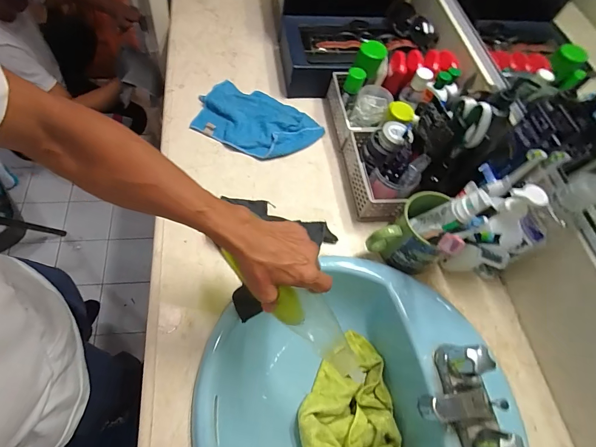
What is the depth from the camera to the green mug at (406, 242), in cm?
55.4
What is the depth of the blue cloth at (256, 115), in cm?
71.9
